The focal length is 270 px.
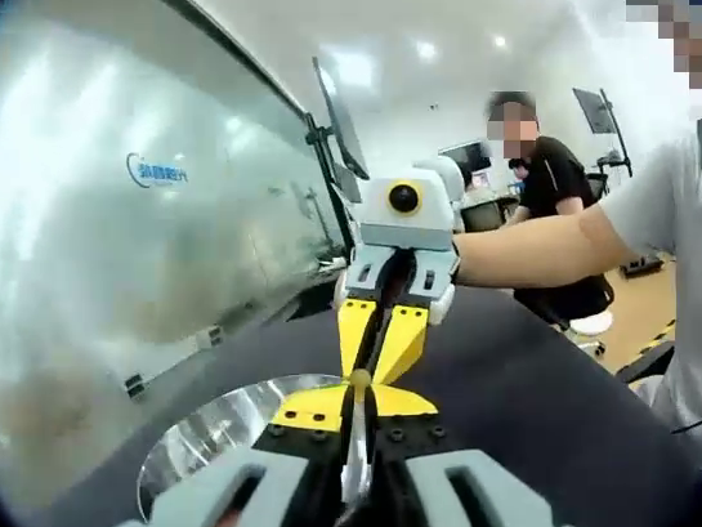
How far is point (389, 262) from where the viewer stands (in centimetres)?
22.6

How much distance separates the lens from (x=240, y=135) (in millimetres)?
1142

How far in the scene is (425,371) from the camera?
13.84 inches

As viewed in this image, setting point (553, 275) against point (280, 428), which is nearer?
point (280, 428)

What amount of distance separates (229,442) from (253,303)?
0.83 m

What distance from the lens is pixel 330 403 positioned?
8.8cm

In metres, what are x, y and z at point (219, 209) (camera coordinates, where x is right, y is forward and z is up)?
(-0.467, 0.880, 0.197)

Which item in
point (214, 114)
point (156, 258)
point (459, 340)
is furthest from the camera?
point (214, 114)

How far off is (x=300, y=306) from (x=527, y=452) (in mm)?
1221

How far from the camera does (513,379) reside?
257 mm

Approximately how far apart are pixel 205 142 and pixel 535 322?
1103mm

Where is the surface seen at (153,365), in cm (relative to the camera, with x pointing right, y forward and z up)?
(-44.6, 46.5, -22.5)

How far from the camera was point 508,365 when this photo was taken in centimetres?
28.5

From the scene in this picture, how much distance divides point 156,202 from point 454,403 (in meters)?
0.77

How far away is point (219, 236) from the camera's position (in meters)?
0.85

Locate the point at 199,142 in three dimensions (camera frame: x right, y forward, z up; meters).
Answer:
(-0.539, 0.794, 0.438)

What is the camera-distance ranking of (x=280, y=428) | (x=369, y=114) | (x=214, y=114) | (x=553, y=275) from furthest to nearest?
1. (x=369, y=114)
2. (x=214, y=114)
3. (x=553, y=275)
4. (x=280, y=428)

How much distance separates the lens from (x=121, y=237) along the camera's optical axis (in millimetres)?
443

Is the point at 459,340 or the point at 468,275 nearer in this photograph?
the point at 468,275

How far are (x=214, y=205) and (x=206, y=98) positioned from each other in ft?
1.64

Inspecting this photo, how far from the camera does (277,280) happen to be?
1.25 metres

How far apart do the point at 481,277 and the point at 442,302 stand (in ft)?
0.48

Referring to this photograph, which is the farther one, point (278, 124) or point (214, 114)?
point (278, 124)
